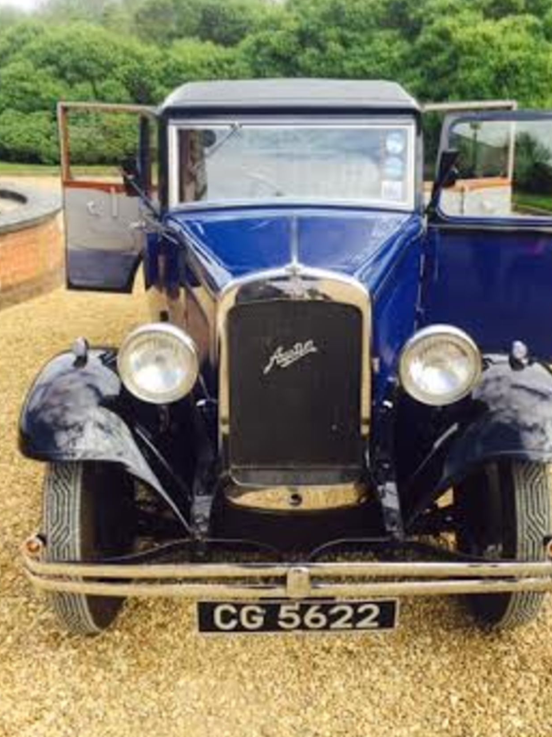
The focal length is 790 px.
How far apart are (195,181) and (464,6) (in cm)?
1578

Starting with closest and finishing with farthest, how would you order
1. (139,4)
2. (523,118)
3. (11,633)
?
1. (11,633)
2. (523,118)
3. (139,4)

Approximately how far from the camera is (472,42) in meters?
15.6

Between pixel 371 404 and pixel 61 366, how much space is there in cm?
120

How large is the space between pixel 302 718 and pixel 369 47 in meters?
17.9

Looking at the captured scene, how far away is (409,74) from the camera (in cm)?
1728

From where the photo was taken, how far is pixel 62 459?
8.86 ft

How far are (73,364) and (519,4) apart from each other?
55.9ft

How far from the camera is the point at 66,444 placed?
2727 mm

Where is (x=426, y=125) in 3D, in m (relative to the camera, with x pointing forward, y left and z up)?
(14.09, -2.67, 4.30)

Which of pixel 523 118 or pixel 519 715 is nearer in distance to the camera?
pixel 519 715

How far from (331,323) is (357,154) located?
138 cm

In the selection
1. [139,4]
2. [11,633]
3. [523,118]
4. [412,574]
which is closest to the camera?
[412,574]

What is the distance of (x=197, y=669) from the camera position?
9.67 feet

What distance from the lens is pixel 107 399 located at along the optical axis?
290 centimetres

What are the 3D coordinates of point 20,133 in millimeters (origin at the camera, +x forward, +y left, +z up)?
(18957, 6060, 5559)

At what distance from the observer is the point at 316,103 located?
383cm

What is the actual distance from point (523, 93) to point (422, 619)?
1360 cm

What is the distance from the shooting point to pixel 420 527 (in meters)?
3.03

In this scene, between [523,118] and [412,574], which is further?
[523,118]

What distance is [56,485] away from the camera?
281 cm

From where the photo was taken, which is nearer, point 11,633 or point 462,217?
point 11,633

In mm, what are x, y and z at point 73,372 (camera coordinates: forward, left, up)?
(3008, 765, -16)
